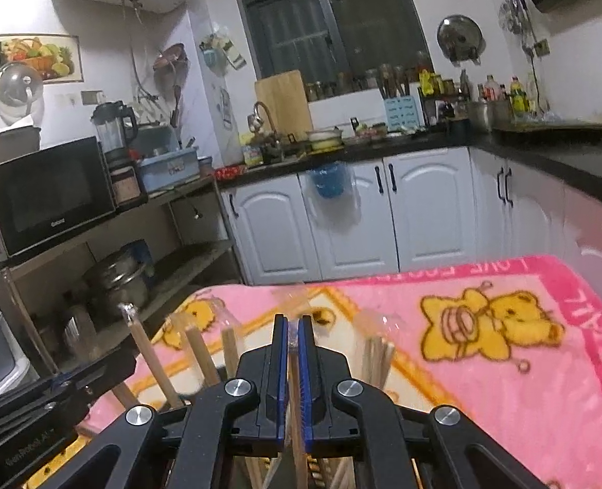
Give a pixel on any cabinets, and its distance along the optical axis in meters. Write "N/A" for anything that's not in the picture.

<346, 217>, 1.51 meters

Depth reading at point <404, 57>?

Approximately 1.67 meters.

